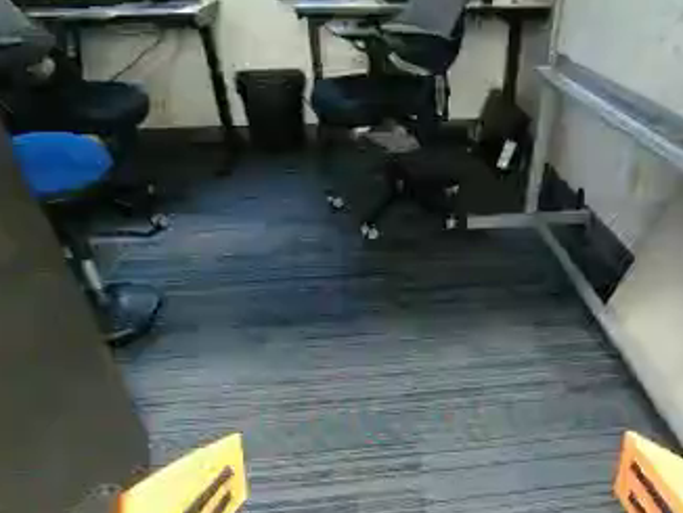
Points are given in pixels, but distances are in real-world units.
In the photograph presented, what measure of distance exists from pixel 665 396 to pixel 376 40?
180.4cm

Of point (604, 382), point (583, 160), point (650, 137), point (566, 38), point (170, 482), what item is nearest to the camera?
point (170, 482)

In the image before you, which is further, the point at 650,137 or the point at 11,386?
the point at 650,137

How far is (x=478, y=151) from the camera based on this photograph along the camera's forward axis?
3.003 metres

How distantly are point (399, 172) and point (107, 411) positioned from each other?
1.606 metres

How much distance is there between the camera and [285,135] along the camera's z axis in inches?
123.07

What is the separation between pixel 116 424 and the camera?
3.674ft

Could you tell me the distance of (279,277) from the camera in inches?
76.90

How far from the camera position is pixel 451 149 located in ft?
10.024

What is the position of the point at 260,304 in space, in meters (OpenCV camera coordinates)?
(-0.276, 0.176, 1.805)

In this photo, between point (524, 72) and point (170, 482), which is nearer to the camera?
point (170, 482)

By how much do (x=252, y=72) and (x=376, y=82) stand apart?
3.842 ft

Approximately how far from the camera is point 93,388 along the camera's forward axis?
1.061 metres

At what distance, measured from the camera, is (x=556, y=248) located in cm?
180.6

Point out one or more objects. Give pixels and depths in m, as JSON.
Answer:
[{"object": "blue-seated chair", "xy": [59, 164], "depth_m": 1.429}]

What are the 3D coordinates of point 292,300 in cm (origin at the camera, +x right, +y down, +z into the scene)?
(-16.9, 16.2, 181.3)

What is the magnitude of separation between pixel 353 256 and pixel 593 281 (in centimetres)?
93.2

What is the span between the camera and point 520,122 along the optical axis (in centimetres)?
263.9
